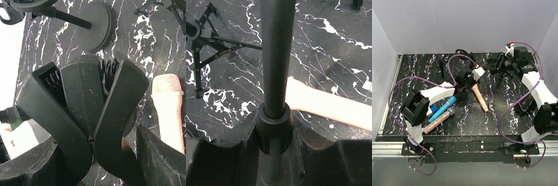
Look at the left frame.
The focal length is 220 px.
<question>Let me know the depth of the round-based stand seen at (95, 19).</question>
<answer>48.9 centimeters.</answer>
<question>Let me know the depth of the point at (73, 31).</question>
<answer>57.6 centimeters.</answer>
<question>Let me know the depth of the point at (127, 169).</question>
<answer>11.0 centimeters.</answer>
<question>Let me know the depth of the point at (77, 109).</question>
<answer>10.6 centimeters.</answer>
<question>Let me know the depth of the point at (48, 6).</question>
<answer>23.4 centimeters.</answer>
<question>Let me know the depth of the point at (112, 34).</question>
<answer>47.4 centimeters.</answer>
